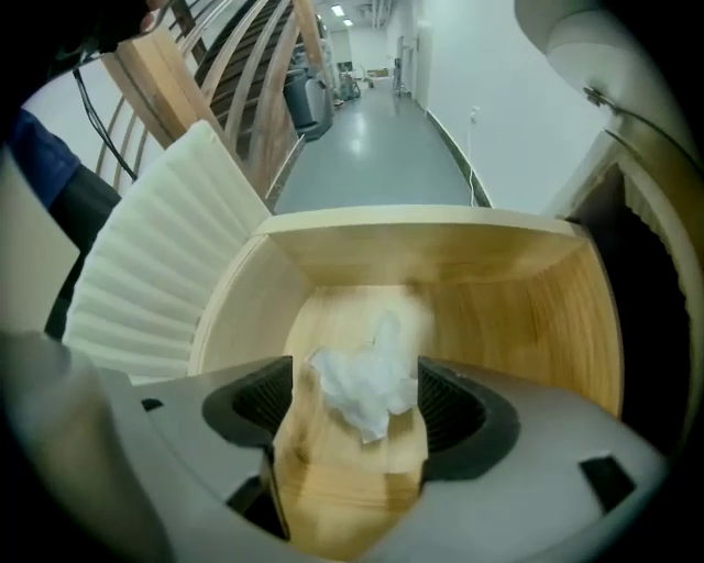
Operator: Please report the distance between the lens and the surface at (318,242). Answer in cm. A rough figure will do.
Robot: ~11 cm
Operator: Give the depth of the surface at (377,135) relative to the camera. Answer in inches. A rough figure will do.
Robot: ~48 in
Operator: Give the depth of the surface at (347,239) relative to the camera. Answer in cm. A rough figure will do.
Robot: ~10 cm
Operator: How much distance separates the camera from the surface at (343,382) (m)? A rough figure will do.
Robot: ~0.12 m
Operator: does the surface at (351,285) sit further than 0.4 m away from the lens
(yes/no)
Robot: no
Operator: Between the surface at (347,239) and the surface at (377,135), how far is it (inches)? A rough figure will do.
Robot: ~67 in
